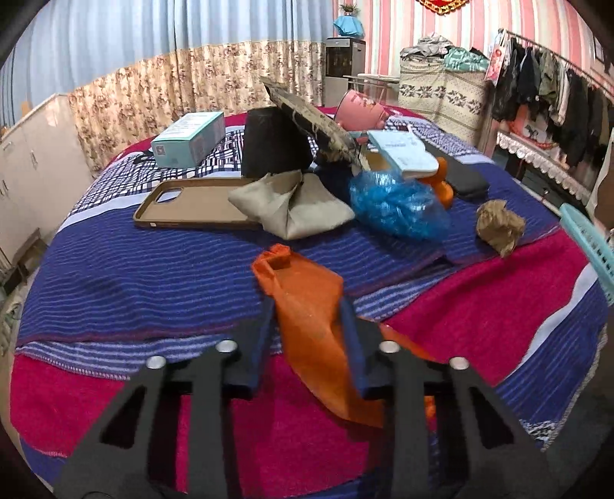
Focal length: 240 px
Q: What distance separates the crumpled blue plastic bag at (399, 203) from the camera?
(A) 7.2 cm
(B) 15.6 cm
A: B
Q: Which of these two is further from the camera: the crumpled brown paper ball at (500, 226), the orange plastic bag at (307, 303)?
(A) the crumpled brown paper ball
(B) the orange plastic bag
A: A
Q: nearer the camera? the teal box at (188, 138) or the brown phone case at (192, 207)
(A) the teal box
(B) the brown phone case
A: B
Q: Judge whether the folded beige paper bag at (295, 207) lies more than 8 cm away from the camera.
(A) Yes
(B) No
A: A
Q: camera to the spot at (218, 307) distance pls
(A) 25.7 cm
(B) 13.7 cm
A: B
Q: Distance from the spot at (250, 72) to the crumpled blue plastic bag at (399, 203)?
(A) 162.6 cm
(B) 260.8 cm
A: B
